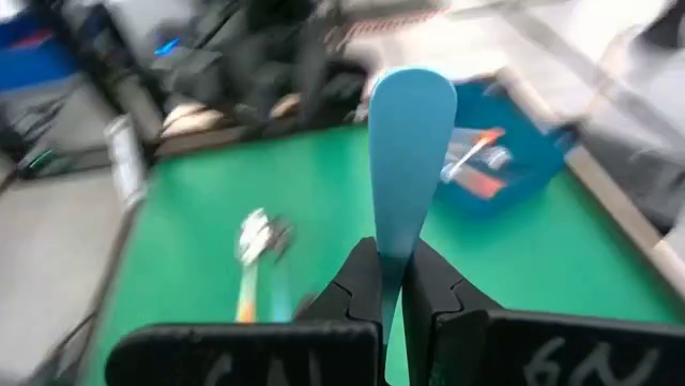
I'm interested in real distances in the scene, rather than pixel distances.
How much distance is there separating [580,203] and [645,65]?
8.063ft

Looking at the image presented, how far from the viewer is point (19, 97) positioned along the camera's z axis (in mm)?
1989

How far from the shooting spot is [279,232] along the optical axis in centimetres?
56.1

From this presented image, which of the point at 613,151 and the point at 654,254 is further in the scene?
the point at 613,151

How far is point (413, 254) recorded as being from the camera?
0.295 ft

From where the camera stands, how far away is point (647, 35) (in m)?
2.398

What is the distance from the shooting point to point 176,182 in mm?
677

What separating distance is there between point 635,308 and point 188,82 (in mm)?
550

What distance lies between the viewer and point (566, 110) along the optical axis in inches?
79.46

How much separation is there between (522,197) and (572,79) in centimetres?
222.6

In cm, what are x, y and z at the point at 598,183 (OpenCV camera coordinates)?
(38.8, -1.8, 53.1)

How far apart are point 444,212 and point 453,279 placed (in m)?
0.496

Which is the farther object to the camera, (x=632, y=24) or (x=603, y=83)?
(x=632, y=24)

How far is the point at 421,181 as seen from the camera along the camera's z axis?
7.4 cm

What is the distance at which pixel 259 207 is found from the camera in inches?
23.89

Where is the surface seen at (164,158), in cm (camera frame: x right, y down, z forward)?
(-38.1, -7.8, 72.9)

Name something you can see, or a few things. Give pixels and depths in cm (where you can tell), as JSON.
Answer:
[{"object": "handle", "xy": [412, 90]}, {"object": "light-blue-handled spoon", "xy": [409, 119], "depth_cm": 6.7}]

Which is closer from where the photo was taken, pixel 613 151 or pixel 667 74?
pixel 613 151
